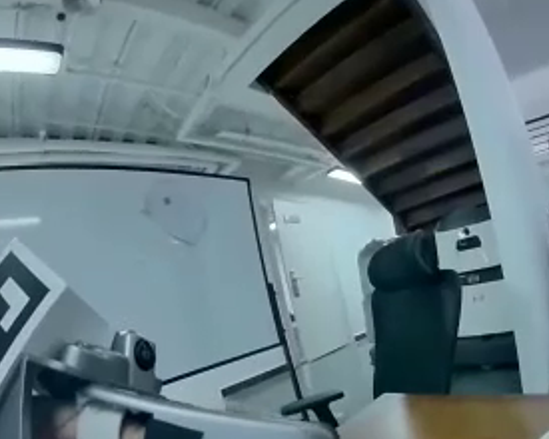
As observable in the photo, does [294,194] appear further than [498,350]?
Yes

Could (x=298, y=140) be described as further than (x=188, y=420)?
Yes

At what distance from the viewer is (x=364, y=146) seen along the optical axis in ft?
8.541

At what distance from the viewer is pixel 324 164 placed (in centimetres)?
376.8

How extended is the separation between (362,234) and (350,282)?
822 millimetres

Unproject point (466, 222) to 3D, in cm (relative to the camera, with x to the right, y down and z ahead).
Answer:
(113.8, -3.4, 161.0)

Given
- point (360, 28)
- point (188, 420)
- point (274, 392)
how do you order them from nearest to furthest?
point (188, 420) → point (360, 28) → point (274, 392)

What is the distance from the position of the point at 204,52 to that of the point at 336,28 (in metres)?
0.971

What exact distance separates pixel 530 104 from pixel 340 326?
5.967 metres

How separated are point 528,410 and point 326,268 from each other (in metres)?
3.738

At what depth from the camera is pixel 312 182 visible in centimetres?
431.0

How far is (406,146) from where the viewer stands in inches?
97.58

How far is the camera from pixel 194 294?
1355 mm

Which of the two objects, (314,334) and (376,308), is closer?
(376,308)

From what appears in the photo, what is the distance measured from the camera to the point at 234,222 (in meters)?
1.588

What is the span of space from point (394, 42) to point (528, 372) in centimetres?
214.5

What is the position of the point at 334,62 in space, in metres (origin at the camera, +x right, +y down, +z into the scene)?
(0.369, -1.184, 2.266)

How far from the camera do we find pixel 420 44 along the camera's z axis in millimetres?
1868

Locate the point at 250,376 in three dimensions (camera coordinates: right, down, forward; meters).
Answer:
(-0.339, 1.590, 3.011)

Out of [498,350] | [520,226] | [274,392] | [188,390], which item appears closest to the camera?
[520,226]

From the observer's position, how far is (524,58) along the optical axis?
433.9 centimetres

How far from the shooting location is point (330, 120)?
262.4cm

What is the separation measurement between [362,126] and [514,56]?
452.8 centimetres
